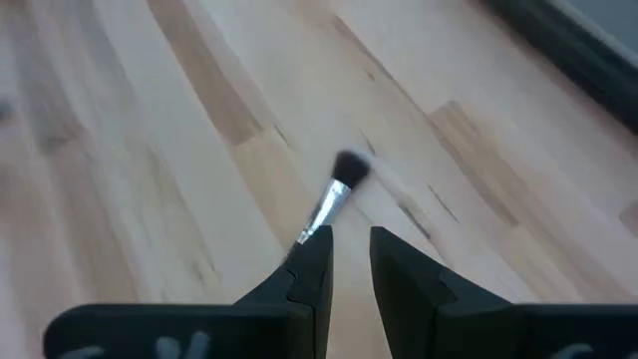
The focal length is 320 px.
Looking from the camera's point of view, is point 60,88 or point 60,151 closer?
point 60,151

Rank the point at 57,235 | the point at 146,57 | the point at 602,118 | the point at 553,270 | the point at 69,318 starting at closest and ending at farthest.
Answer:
the point at 69,318 < the point at 553,270 < the point at 602,118 < the point at 57,235 < the point at 146,57

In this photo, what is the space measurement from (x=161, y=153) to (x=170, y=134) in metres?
0.02

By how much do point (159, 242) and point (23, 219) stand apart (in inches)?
4.45

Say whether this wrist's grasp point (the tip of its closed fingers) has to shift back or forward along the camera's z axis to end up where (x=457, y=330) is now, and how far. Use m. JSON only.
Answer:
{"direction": "back", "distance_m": 0.058}

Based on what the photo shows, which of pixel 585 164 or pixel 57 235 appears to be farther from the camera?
pixel 57 235

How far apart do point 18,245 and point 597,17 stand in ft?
1.47

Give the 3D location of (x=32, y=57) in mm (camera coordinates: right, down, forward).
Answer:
(-261, -112, 291)

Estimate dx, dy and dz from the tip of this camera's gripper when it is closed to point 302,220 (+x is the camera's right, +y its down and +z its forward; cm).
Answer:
(-2.2, 0.7, 10.1)

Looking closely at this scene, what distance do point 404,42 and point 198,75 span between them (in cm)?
16.4

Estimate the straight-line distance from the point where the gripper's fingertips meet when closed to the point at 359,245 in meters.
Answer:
0.10

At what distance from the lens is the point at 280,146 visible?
9.07 inches

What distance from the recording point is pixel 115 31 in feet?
0.95

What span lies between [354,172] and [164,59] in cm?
18.9

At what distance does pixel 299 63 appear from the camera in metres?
0.25

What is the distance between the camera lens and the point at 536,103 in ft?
0.71

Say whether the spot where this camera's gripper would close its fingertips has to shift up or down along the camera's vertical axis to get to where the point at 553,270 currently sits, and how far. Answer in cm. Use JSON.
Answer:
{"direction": "down", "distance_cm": 3.3}

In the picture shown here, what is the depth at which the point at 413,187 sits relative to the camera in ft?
0.68

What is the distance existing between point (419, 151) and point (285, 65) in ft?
0.40

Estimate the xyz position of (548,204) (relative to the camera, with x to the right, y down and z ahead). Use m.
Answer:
(0.139, 0.014, 0.194)

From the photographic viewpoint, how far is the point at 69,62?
0.931 feet

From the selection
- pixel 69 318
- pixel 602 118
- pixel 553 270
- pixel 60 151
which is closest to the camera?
pixel 69 318

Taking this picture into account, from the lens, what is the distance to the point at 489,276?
186 mm

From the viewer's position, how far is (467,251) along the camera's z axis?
0.629ft

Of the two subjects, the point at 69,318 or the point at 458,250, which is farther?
the point at 458,250

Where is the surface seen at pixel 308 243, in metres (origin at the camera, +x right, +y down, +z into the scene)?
(-0.003, 0.017, 0.090)

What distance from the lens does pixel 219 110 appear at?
24.7 cm
